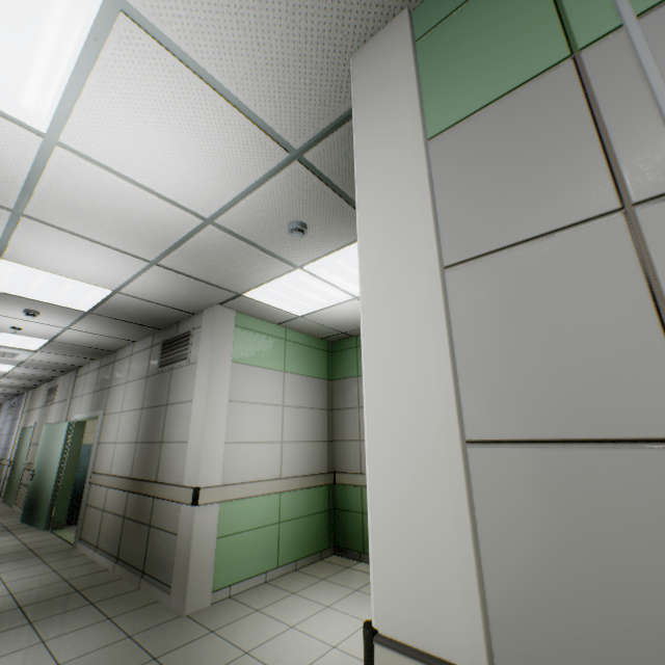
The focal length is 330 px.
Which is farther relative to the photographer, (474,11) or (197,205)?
(197,205)

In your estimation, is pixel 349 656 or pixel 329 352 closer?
pixel 349 656

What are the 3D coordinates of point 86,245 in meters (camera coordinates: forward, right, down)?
(2.96, -2.19, -0.77)

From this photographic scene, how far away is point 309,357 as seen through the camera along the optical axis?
5.44 metres

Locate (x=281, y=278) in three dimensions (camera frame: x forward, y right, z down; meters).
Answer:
(3.61, -0.56, -0.58)

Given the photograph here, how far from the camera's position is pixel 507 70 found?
1.02 metres

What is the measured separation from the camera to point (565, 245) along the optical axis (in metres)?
0.81

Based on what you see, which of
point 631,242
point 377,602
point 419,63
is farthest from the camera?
point 419,63

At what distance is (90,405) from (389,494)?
765 centimetres

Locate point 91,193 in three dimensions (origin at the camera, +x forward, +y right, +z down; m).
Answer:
(2.35, -1.70, -0.98)

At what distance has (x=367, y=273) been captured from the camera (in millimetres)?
1161

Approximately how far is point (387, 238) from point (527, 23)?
2.48ft

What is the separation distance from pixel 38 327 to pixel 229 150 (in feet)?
16.4

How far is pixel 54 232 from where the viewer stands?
2768 millimetres

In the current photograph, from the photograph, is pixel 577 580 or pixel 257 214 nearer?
pixel 577 580

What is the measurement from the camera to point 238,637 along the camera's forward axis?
2885 mm

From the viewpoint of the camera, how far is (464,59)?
1.14 m

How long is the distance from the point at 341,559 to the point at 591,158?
5395 millimetres

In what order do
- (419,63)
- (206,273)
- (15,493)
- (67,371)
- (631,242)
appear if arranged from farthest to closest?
(15,493) → (67,371) → (206,273) → (419,63) → (631,242)

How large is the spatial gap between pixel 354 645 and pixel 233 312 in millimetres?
3649

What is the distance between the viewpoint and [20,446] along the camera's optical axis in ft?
33.0

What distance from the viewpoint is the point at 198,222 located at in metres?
2.67

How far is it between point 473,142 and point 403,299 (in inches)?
21.2
